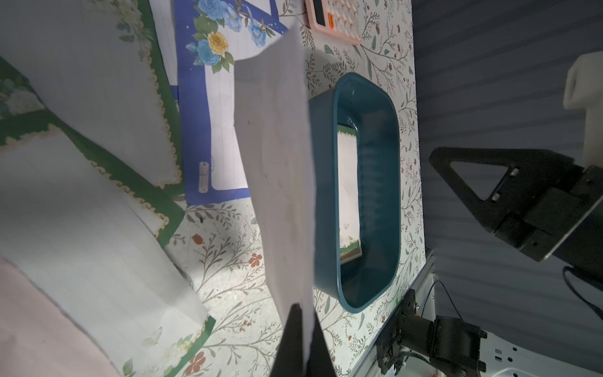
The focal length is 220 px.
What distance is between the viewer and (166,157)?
0.525 ft

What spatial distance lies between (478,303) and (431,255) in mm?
167

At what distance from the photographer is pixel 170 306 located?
15.5cm

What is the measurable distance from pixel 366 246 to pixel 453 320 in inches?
9.44

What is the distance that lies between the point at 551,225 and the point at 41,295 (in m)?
0.310

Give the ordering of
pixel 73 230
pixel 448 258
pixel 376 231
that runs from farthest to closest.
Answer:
pixel 448 258 → pixel 376 231 → pixel 73 230

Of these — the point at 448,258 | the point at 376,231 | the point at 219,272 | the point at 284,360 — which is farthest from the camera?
the point at 448,258

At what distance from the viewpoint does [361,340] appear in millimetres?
372

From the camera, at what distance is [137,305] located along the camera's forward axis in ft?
0.474

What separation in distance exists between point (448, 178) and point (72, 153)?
273mm

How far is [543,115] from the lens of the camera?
0.494 meters

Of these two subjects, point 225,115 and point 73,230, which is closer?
point 73,230

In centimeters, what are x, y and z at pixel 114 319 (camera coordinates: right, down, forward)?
(-11.7, 7.7, 13.7)

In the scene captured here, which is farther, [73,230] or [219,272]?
[219,272]

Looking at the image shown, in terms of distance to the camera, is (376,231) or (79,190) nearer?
(79,190)

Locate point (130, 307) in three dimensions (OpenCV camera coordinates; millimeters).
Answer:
(-111, 72, 142)

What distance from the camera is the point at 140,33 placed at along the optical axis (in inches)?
5.93

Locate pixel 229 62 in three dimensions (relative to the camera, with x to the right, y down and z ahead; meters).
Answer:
(-0.062, -0.103, 0.192)

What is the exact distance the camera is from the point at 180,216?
0.167 m

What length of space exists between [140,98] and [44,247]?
9.7cm

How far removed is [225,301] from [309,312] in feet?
0.459

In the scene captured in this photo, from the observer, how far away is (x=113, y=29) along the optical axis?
0.141 metres

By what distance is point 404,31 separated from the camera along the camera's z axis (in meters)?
0.517
